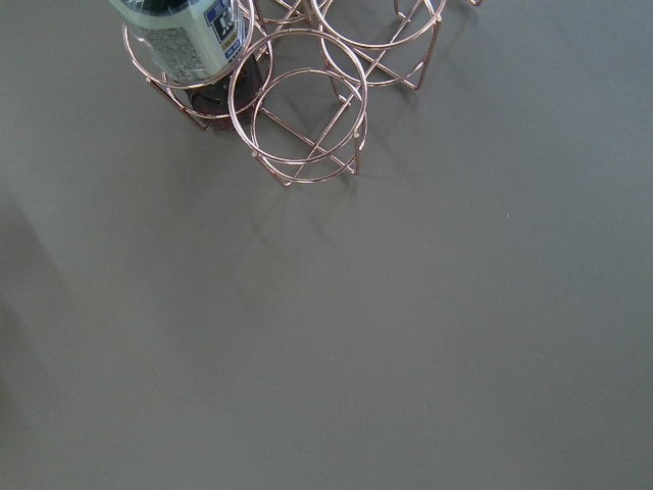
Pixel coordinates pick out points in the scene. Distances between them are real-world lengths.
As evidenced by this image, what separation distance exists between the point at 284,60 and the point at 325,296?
0.689 ft

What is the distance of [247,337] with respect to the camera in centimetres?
40.3

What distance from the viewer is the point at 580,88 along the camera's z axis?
0.40m

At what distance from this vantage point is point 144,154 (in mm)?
422

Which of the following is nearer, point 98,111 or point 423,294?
point 423,294

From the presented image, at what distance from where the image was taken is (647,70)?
39.2 centimetres

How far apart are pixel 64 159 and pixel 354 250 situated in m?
0.27

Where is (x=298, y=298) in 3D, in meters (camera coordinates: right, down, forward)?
(-0.024, 0.043, 0.402)

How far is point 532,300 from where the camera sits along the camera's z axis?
38.7 cm

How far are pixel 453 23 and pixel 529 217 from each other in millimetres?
179

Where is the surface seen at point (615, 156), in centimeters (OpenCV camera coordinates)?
(23.8, -7.5, 39.0)

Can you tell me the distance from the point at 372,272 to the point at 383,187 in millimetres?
72

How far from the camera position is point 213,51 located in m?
0.28

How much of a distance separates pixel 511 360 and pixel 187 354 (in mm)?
270

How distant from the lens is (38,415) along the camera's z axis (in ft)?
1.36

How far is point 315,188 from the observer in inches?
16.05

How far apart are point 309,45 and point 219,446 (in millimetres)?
353

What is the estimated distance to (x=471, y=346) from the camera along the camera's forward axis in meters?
0.39

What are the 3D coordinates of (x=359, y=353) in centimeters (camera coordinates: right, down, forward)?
(2.7, 8.8, 39.5)

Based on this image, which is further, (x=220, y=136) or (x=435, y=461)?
(x=220, y=136)

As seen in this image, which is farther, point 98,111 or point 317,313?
point 98,111
